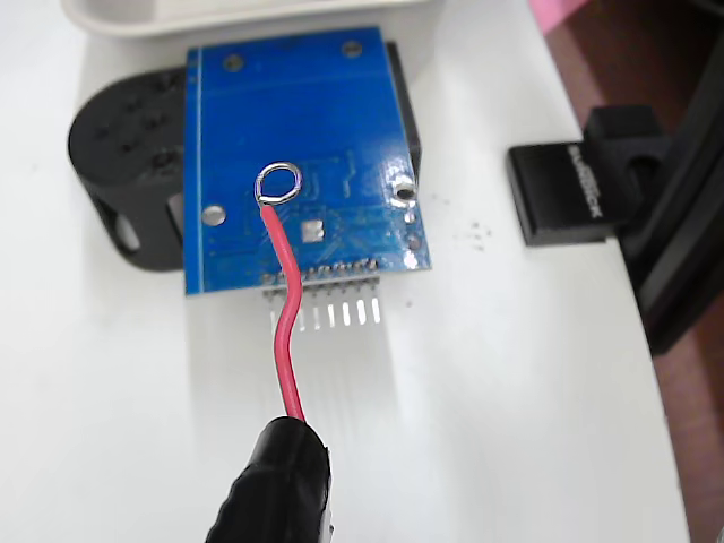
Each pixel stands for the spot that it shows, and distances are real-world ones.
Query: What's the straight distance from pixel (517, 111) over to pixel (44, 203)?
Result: ~10.2 inches.
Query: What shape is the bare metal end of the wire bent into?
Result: It is bent into a round loop, like a small ring.
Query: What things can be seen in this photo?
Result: There is a blue circuit board with a row of metal pins, a red wire with a looped metal end, a black tip holding the wire, black plastic parts and part of a white tray, all over a white surface.
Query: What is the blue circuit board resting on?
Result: It is resting on top of a black plastic part, which sticks out from under its left and right sides.
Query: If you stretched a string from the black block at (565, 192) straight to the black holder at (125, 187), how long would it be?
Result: ~7.9 inches.
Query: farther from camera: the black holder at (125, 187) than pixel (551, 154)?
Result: No.
